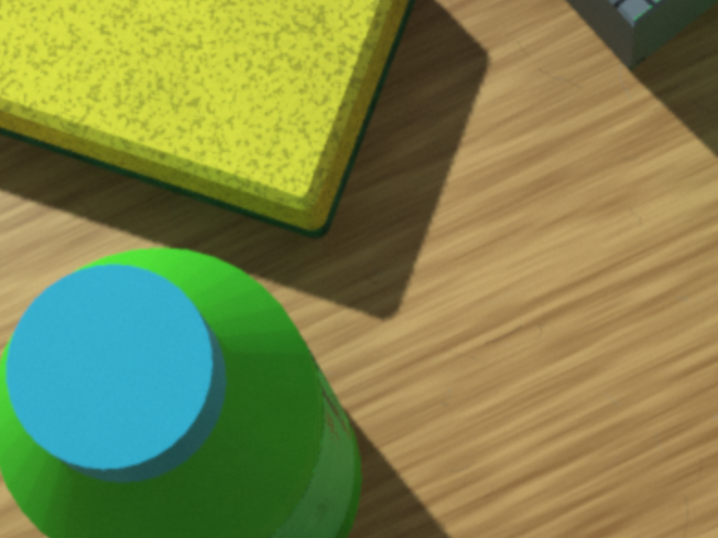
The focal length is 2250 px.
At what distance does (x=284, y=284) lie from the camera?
0.438m

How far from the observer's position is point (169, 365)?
32.2cm

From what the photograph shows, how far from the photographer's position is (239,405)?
338 mm

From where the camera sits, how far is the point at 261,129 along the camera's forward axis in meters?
0.420

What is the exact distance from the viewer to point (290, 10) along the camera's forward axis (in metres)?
0.426

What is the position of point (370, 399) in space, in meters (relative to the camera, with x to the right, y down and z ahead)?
(0.002, 0.025, 0.431)

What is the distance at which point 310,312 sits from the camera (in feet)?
1.432

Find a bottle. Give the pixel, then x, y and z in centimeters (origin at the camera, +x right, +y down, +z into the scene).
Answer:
[176,432], at (-2.6, 2.3, 31.9)

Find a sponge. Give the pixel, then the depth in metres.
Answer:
(167,39), 0.426 metres

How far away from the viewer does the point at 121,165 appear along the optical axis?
437 mm

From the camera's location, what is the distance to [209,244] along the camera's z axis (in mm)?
442
